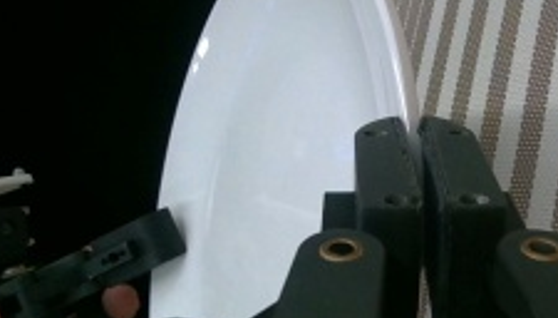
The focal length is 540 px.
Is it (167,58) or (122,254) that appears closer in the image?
(122,254)

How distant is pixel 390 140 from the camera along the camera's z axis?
0.093 metres

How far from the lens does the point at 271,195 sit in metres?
0.212

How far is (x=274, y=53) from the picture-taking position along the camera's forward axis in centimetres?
21.8

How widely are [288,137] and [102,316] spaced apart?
148 millimetres

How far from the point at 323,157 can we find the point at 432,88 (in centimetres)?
10.8

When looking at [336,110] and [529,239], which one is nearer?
[529,239]

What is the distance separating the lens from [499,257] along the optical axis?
0.218 ft

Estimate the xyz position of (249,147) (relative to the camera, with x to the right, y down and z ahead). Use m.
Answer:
(-0.012, -0.005, 0.231)

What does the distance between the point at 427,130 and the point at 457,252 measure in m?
0.030

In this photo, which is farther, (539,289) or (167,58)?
(167,58)

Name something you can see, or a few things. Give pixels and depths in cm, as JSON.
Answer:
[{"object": "plate", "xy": [276, 118], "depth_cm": 21.6}]

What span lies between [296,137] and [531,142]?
91 millimetres

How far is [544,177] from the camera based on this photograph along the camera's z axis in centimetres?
18.6

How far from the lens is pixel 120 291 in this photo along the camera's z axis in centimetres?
29.1

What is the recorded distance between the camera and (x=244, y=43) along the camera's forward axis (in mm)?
233

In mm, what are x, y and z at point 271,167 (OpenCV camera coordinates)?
(-2, 3, 214)

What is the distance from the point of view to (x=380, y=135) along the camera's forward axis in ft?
0.311
